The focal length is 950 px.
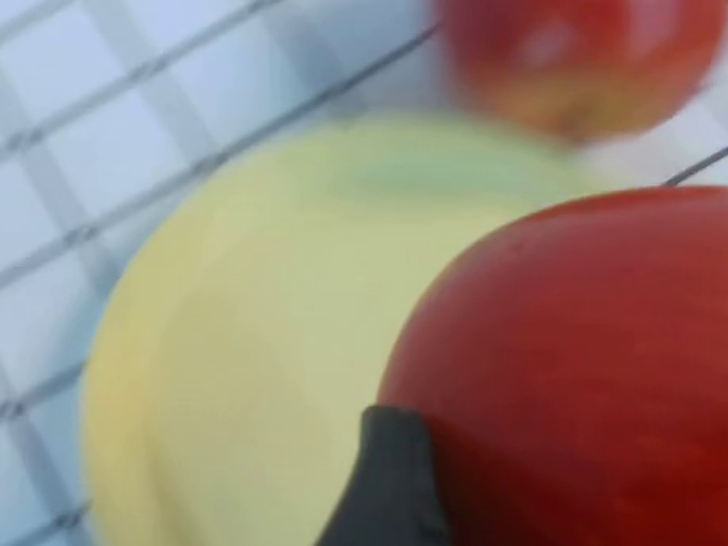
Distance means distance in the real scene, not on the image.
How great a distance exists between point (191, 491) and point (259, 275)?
0.221 feet

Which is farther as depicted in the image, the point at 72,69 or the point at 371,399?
the point at 72,69

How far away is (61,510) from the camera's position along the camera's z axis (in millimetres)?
287

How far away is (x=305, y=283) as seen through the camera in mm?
290

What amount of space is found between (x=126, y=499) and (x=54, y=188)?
0.107 meters

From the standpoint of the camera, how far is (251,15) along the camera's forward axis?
12.50 inches

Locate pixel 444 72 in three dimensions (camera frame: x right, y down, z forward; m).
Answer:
(0.025, -0.063, 0.304)

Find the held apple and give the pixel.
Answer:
[647, 410]

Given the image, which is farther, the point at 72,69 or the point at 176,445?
the point at 72,69

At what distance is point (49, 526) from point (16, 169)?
116mm

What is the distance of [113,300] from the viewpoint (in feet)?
0.920

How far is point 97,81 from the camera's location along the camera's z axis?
31.8cm

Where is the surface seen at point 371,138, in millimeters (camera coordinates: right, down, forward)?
(2, -40, 284)

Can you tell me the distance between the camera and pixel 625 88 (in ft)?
0.792

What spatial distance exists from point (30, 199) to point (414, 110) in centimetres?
12.8

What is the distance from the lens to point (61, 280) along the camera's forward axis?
0.304 meters

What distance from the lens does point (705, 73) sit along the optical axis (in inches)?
9.66
